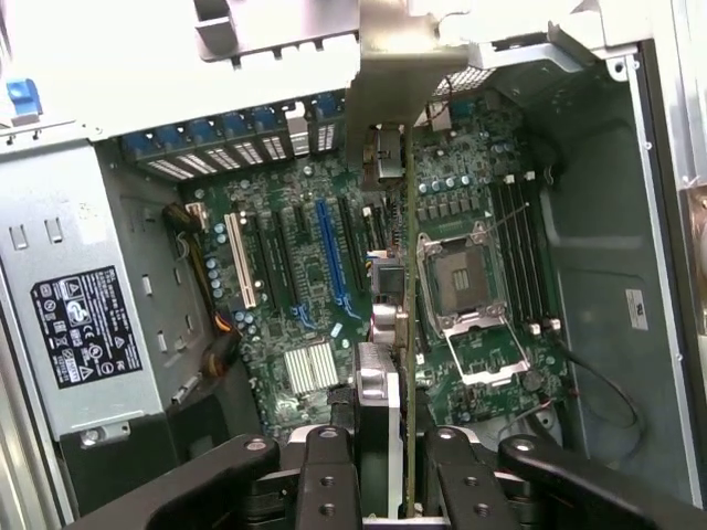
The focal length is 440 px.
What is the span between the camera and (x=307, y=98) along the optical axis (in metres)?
0.282

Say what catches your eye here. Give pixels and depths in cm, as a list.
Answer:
- motherboard (297,320): 40.8 cm
- processor socket (458,282): 41.7 cm
- gpu (381,385): 12.1 cm

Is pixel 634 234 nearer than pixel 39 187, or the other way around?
pixel 39 187

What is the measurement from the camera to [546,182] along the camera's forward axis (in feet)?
1.333

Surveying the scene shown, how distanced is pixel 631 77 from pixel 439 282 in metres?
0.218

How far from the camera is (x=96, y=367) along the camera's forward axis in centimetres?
25.5

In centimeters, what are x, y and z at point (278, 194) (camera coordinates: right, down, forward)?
(-6.7, -6.9, 40.0)

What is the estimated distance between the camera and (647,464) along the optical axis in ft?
1.122

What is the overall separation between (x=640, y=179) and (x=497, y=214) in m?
0.146

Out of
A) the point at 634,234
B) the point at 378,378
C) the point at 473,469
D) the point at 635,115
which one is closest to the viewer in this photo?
the point at 473,469

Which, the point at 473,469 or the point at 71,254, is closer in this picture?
the point at 473,469

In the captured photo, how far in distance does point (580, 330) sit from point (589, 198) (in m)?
0.128

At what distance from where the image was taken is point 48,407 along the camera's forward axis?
25.4 centimetres

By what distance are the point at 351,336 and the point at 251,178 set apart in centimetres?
17.4

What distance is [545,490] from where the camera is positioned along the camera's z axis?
94 millimetres

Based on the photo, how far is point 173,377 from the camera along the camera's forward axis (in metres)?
0.288

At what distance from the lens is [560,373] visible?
434 millimetres

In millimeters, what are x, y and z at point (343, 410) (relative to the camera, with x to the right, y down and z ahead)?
(-3, 43, 133)
